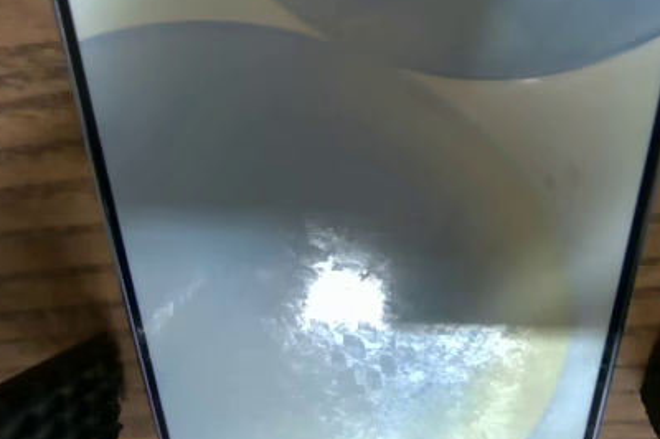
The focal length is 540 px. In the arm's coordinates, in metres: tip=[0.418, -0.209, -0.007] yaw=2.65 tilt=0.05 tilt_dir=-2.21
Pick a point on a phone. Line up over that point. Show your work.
Phone: at (377, 58)
Where the gripper would land: (367, 370)
Error right in the image ≈ 0.001 m
Error up in the image ≈ 0.055 m
Image right, in the arm's axes = (cos(yaw), sin(yaw)) = (cos(2.65), sin(2.65)) = (-0.882, 0.472)
Image up, in the arm's axes = (-sin(yaw), cos(yaw)) = (-0.472, -0.882)
Move = error right × image right + error up × image up = 0.001 × (-0.882, 0.472) + 0.055 × (-0.472, -0.882) = (-0.027, -0.048) m
Goal = tip + move = (0.418, -0.209) + (-0.027, -0.048) = (0.391, -0.257) m
Length of the move = √((-0.027)² + (-0.048)²) = 0.055 m
Lined up already (within 0.02 m)? 0.055 ≥ 0.02, so no
